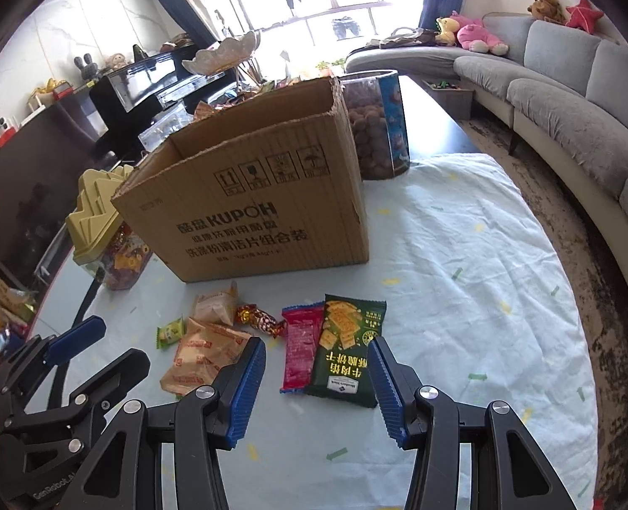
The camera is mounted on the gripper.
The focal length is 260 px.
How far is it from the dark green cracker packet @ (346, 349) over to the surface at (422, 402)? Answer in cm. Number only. 11.1
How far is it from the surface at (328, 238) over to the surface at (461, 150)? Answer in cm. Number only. 30.0
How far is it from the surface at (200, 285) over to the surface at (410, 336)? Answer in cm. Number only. 24.1
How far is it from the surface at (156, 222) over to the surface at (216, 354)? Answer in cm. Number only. 13.7
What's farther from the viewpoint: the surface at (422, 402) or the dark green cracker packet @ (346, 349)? dark green cracker packet @ (346, 349)
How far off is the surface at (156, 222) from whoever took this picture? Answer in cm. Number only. 21.5
